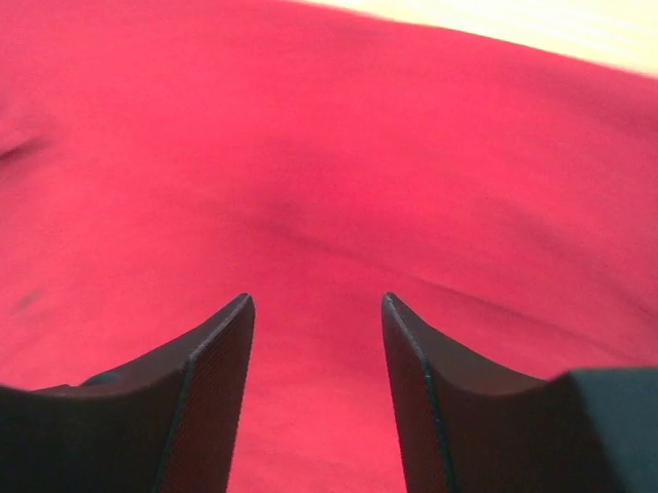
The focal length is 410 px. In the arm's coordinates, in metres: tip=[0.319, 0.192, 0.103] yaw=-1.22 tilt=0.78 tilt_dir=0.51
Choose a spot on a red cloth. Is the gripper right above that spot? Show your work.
Red cloth: pixel (314, 159)
Going straight down, the gripper lands at: (344, 267)
Offset right in the image ≈ -0.017 m
Offset up in the image ≈ 0.062 m
Image right, in the arm's axes = (cos(yaw), sin(yaw)) = (cos(-1.22), sin(-1.22)) = (0.344, -0.939)
Image up, in the arm's axes = (-sin(yaw), cos(yaw)) = (0.939, 0.344)
Move = offset right * image right + offset up * image up = -0.017 * (0.344, -0.939) + 0.062 * (0.939, 0.344) = (0.052, 0.037) m
New position = tip + move = (0.319, 0.192) + (0.052, 0.037) = (0.371, 0.229) m
Distance to move = sqrt(0.052^2 + 0.037^2) = 0.064 m
Lined up (within 0.02 m)? 0.064 >= 0.02, so no
